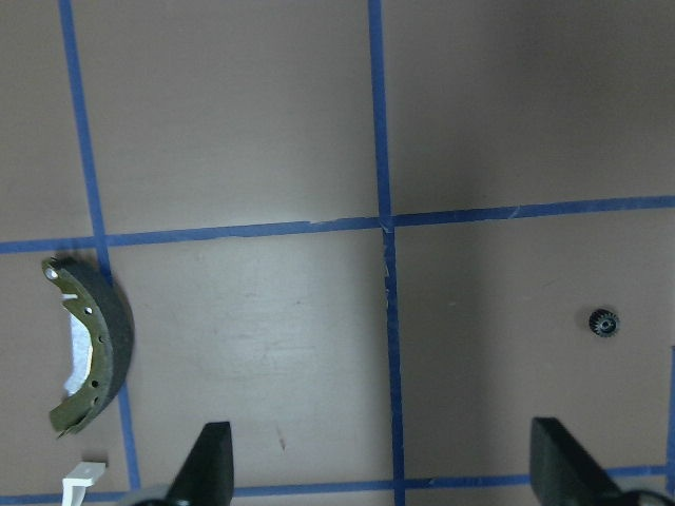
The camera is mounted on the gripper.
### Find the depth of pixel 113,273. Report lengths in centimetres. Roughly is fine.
39 cm.

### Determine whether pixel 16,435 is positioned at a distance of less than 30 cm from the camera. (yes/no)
No.

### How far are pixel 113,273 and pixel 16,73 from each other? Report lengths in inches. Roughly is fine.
7 in.

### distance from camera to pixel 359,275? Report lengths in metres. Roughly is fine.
0.39 m.

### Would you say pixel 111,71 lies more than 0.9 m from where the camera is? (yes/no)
No.

